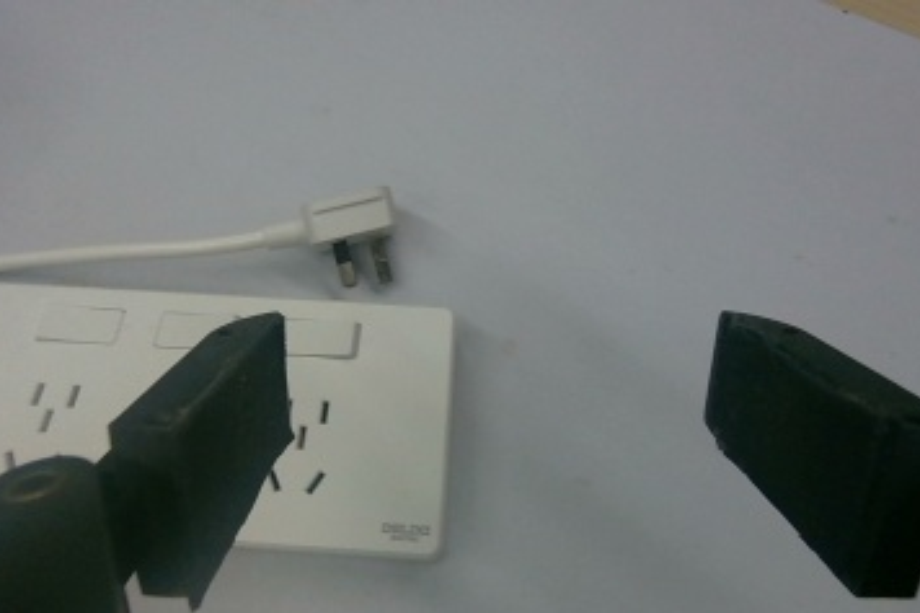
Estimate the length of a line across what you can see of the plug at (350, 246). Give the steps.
Physical size ≈ 3.7 cm
Opposite edges: (346, 195), (353, 285)
Size in the image = √((353 − 346)² + (285 − 195)²) = 90 px
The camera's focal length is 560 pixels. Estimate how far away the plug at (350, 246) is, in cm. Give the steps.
Depth = focal length × physical size / size in the image = 560 × 3.7 / 90 = 23.0 cm
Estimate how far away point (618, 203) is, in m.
0.257
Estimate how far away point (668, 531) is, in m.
0.197
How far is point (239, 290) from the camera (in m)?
0.238
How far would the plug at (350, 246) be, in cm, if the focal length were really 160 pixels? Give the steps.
Depth = focal length × physical size / size in the image = 160 × 3.7 / 90 = 6.6 cm
